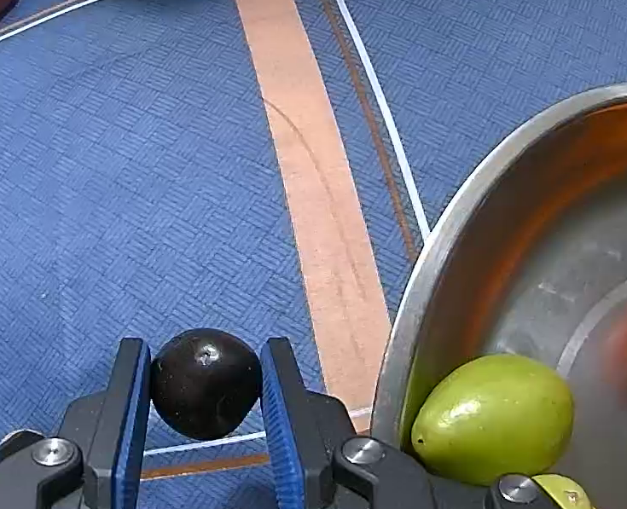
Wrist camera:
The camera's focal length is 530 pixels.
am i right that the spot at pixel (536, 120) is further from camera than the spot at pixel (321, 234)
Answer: no
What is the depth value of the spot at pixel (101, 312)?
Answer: 7.0 inches
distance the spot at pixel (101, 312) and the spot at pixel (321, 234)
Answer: 3.3 inches
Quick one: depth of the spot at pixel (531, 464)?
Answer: 4.9 inches
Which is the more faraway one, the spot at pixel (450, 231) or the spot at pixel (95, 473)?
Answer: the spot at pixel (450, 231)
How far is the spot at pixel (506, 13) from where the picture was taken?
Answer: 8.3 inches
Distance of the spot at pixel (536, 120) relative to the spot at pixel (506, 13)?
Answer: 3.4 inches
